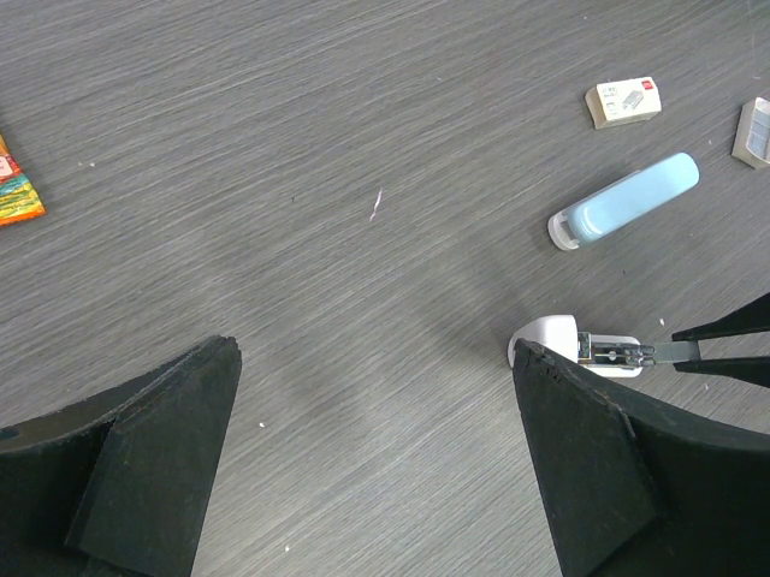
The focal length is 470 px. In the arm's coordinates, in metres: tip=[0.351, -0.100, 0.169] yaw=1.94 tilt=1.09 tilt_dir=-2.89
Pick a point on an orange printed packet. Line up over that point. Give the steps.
Orange printed packet: at (19, 201)
Where the gripper would land: (324, 368)
Gap right in the picture ≈ -0.171 m
Gap up in the picture ≈ 0.088 m
Picture right, in the arm's axes = (cos(yaw), sin(yaw)) = (cos(1.94), sin(1.94)) = (-0.361, 0.933)
Picture up, in the arm's axes = (-sin(yaw), cos(yaw)) = (-0.933, -0.361)
Move = gap right × picture right + gap up × picture up = -0.171 × (-0.361, 0.933) + 0.088 × (-0.933, -0.361) = (-0.020, -0.191) m
New position = tip + move = (0.351, -0.100) + (-0.020, -0.191) = (0.331, -0.291) m
Distance to move = √((-0.020)² + (-0.191)²) = 0.192 m
Lined up before the move (within 0.02 m)? 0.192 ≥ 0.02, so no
